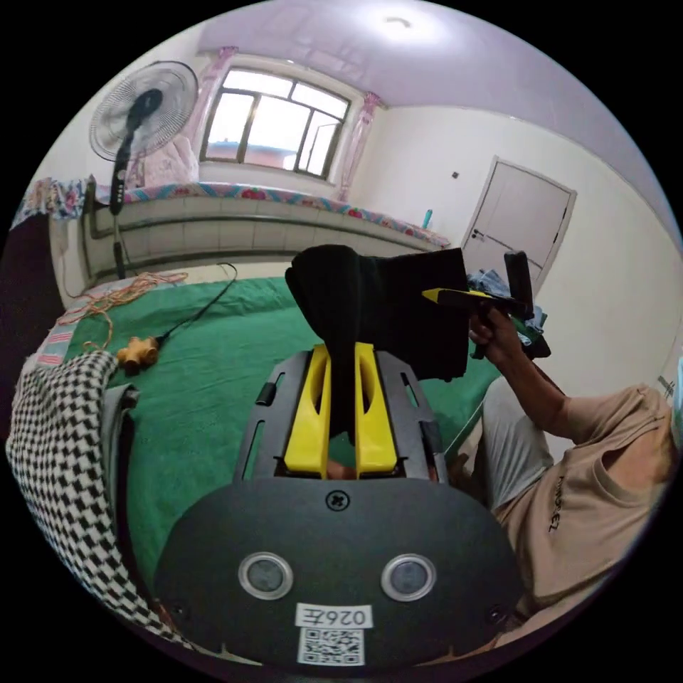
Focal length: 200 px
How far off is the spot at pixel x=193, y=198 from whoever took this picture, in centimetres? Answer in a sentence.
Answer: The spot at pixel x=193, y=198 sits 75.0 cm from the camera.
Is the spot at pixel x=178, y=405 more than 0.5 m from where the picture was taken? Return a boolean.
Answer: False
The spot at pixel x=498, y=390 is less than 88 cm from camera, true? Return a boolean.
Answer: True
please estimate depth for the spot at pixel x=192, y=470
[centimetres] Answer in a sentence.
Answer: The spot at pixel x=192, y=470 has a depth from the camera of 21.2 cm.
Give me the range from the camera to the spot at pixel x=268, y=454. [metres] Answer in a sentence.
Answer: Measured from the camera, the spot at pixel x=268, y=454 is 0.063 m away.
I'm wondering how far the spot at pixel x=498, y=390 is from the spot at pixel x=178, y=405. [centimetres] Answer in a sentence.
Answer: The distance separating the spot at pixel x=178, y=405 and the spot at pixel x=498, y=390 is roughly 77.4 cm.
